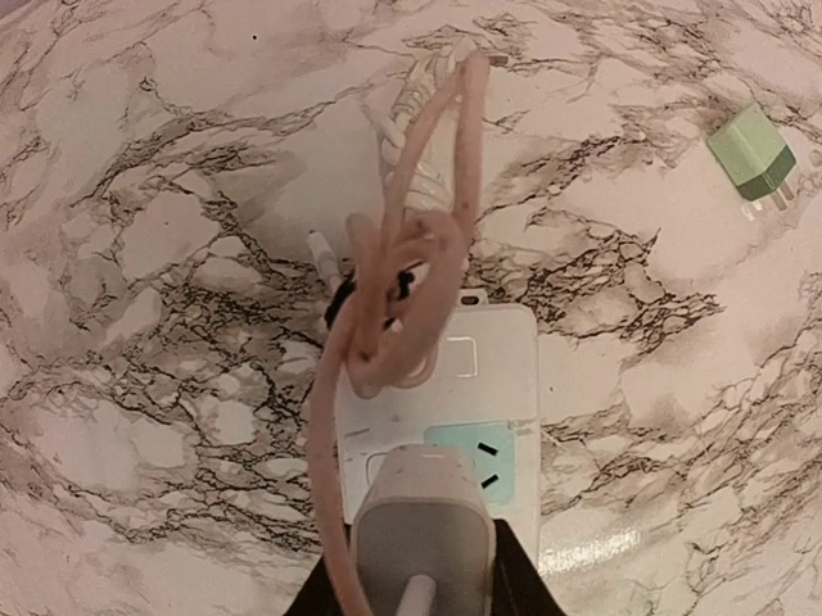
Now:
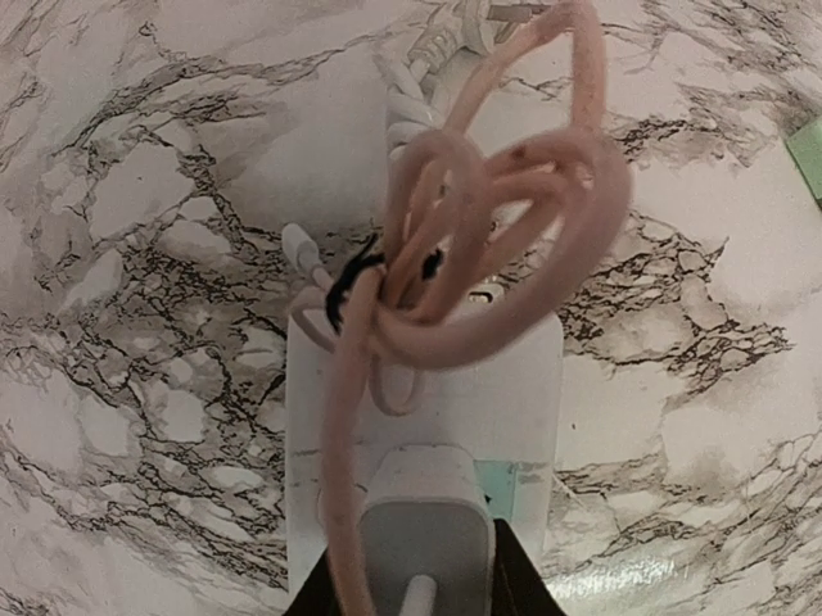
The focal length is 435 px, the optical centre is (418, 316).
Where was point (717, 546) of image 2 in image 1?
[682, 475]
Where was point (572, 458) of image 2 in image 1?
[553, 414]
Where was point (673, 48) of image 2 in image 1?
[606, 73]
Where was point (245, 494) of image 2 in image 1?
[296, 479]
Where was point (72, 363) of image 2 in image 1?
[120, 392]
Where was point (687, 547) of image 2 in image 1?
[657, 478]
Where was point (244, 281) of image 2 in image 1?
[277, 304]
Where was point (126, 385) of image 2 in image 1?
[177, 404]
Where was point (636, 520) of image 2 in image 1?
[611, 459]
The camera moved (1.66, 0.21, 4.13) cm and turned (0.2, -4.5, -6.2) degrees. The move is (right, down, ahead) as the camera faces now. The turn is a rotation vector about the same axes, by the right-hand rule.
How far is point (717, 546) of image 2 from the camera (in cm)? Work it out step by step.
In image 1: (682, 475)
Lens distortion: too large to triangulate
Depth by eye ≈ 13.8 cm
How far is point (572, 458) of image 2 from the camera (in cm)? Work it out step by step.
In image 1: (553, 414)
Lens distortion: too large to triangulate
Depth by eye ≈ 14.3 cm
